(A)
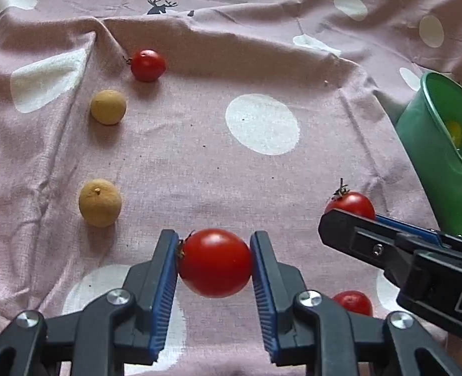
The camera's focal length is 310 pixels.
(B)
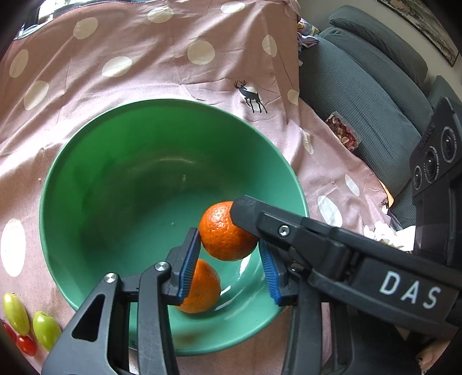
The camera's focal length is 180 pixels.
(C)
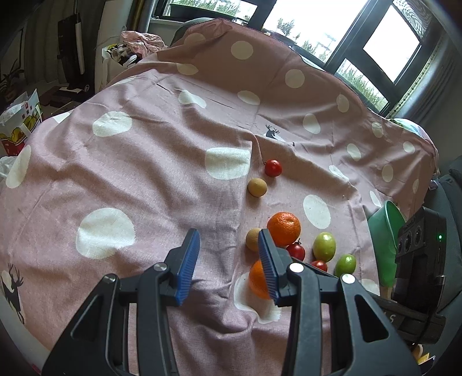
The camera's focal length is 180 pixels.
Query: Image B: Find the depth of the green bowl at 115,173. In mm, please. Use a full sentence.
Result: The camera is separated from the green bowl at 115,173 by 157 mm.
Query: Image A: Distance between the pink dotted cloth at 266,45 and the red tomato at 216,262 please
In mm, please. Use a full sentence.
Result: The vector from the pink dotted cloth at 266,45 to the red tomato at 216,262 has a length of 242 mm.
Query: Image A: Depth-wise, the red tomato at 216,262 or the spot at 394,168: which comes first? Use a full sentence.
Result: Depth-wise, of the red tomato at 216,262 and the spot at 394,168, the nearer is the red tomato at 216,262.
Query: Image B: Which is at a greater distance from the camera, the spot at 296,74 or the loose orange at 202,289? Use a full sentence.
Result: Of the spot at 296,74 and the loose orange at 202,289, the one with the larger depth is the spot at 296,74.
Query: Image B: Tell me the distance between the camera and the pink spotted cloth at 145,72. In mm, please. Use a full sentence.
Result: The scene depth at the pink spotted cloth at 145,72 is 284 mm.
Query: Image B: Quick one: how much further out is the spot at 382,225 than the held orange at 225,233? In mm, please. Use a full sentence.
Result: Along the viewing axis, the spot at 382,225 lies beyond the held orange at 225,233 by 230 mm.
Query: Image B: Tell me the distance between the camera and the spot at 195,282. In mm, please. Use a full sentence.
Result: The depth of the spot at 195,282 is 110 mm.
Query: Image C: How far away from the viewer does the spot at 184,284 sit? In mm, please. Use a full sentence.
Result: The camera sees the spot at 184,284 at a depth of 74 mm.
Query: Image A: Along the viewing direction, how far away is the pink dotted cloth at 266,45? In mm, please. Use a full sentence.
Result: Looking through the camera, the pink dotted cloth at 266,45 is about 279 mm away.
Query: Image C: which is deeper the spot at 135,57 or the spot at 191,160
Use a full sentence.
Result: Between the spot at 135,57 and the spot at 191,160, the greater distance from the camera belongs to the spot at 135,57.
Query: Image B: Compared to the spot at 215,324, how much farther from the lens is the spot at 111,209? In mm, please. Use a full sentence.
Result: The camera's distance to the spot at 111,209 is greater than its distance to the spot at 215,324 by 53 mm.
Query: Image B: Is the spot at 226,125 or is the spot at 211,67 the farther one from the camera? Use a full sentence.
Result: Between the spot at 226,125 and the spot at 211,67, the one lying at greater depth is the spot at 211,67.
